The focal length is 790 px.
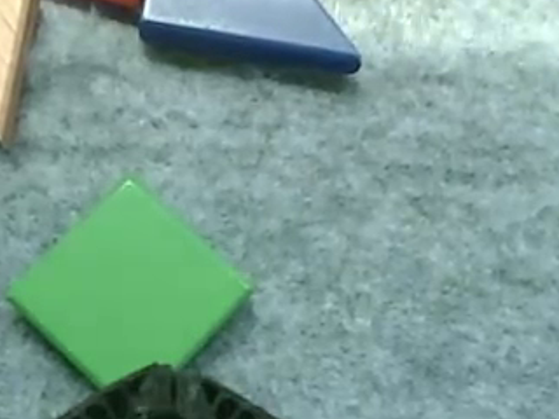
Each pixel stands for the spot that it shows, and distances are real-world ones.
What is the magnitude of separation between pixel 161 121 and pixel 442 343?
77 millimetres

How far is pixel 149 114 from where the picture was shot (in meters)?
0.172

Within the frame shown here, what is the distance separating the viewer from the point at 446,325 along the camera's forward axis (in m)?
0.171

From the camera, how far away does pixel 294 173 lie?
0.173m

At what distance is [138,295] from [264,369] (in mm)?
31

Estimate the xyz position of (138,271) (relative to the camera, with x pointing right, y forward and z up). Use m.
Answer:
(-0.028, 0.155, -0.012)

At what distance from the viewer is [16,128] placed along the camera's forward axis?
168mm

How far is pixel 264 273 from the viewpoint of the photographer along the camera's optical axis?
168 mm

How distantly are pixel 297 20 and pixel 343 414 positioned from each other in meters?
0.084

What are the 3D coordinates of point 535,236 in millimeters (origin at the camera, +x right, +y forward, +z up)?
(56, 177, -6)

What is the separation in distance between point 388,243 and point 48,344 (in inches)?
2.98

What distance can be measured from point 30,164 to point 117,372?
0.163 feet

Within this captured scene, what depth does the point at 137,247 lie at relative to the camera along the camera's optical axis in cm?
15.6

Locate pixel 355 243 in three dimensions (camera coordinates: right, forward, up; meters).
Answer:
(0.016, 0.172, -0.007)

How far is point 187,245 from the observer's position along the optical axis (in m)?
0.158

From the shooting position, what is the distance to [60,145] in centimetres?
16.9

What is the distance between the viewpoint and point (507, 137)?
181 mm

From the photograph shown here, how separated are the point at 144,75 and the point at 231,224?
0.038 meters
